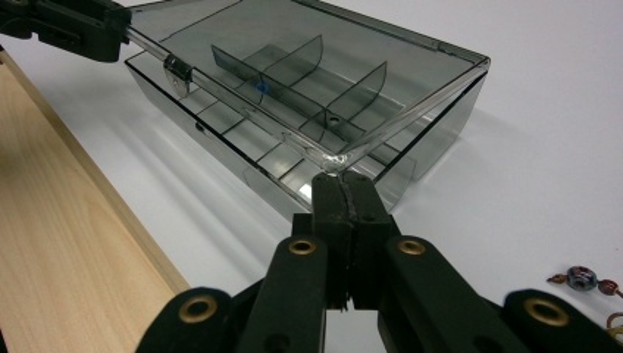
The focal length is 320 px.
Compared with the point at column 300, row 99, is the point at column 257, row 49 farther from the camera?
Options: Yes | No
Yes
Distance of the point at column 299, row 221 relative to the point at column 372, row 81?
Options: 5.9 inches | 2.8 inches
5.9 inches
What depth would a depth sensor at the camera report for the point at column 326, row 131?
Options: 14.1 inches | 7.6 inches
7.6 inches
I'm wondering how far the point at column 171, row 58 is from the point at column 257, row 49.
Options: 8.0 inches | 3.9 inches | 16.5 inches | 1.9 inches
3.9 inches
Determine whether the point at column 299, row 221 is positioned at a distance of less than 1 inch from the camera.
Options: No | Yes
No
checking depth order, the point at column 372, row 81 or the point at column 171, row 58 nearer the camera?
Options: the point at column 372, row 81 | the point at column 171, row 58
the point at column 171, row 58
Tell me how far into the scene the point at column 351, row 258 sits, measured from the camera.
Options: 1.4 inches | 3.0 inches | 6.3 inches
3.0 inches
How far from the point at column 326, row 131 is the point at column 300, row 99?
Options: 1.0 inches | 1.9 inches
1.0 inches
